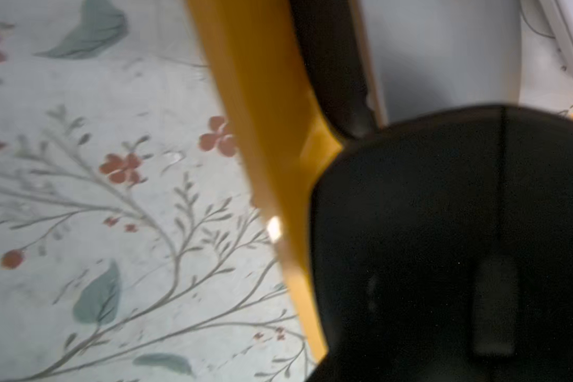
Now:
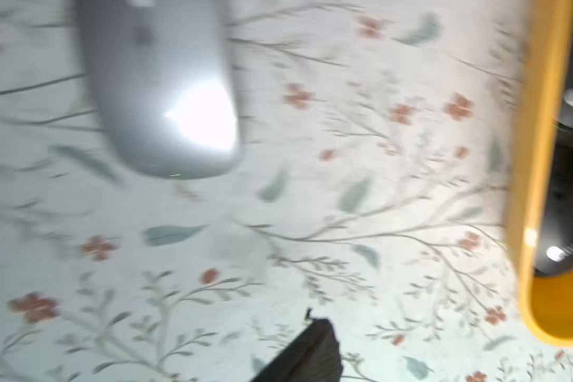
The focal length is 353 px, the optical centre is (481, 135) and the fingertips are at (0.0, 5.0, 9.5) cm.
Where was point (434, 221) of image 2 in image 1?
[255, 295]
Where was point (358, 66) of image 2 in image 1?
out of view
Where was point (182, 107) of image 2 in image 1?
out of view
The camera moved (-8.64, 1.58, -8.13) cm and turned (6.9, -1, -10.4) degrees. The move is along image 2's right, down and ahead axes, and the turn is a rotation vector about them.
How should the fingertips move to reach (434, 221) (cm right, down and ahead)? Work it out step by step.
Same point in image 1: (255, 295)
Lens distortion: small
Corrected for the turn = (255, 295) rotated by (-6.9, 1, 10.4) degrees = (221, 301)
Shift in x = 221 − 434 = -213 px
Pixels from centre = 221 − 481 = -260 px
Depth = (focal length × move right − pixels from centre × move ahead) ÷ shift = (353 × (-8.64) − (-260) × (-8.13)) ÷ (-213) = (-3049.92 − 2113.8) ÷ (-213) = -5163.72 ÷ (-213) = 24.2 cm
Right of the camera ≈ -3.3 cm
Down from the camera ≈ 5.5 cm
Offset = (right, down, depth) − fingertips = (-3.3, 5.5, 24.2) − (0.0, 5.0, 9.5) = (-3.3, 0.5, 14.7) cm
Is that point where the fingertips would close? no
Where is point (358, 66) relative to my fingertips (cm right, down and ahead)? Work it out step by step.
Same point in image 1: out of view, so can't triangulate
Estimated depth ≈ 20.1 cm
Right of the camera ≈ -7.0 cm
Down from the camera ≈ -3.7 cm
Offset = (right, down, depth) − fingertips = (-7.0, -3.7, 20.1) − (0.0, 5.0, 9.5) = (-7.0, -8.7, 10.6) cm
Is that point where the fingertips would close? no
